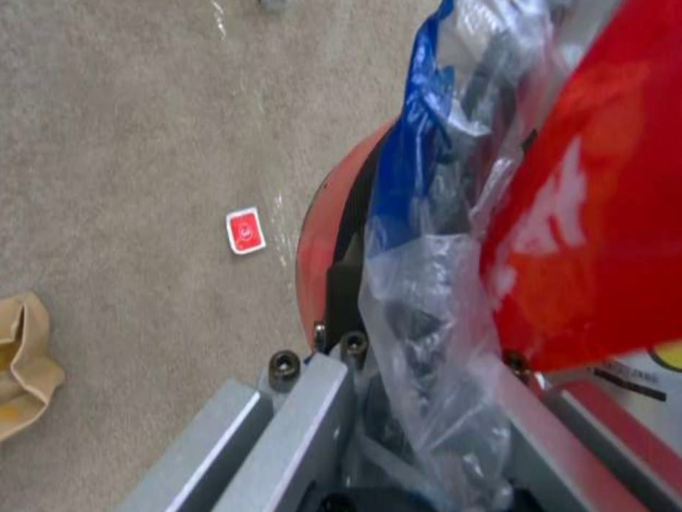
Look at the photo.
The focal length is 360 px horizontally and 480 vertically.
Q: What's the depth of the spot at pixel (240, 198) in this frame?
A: 51.0 centimetres
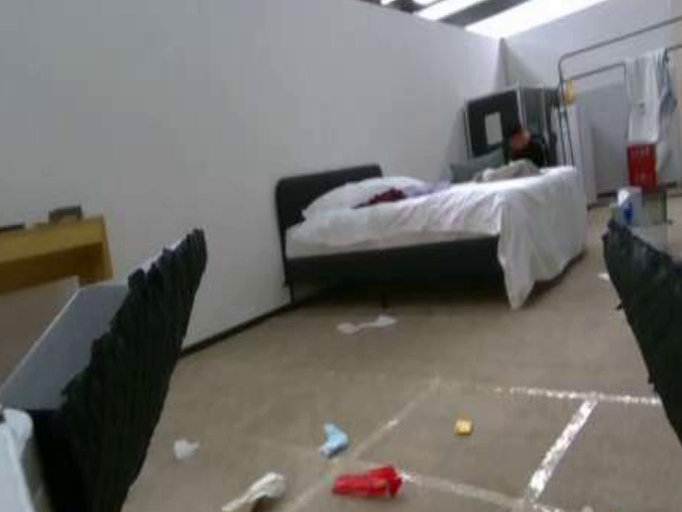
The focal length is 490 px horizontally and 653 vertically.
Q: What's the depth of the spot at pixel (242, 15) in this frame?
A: 396.3 centimetres
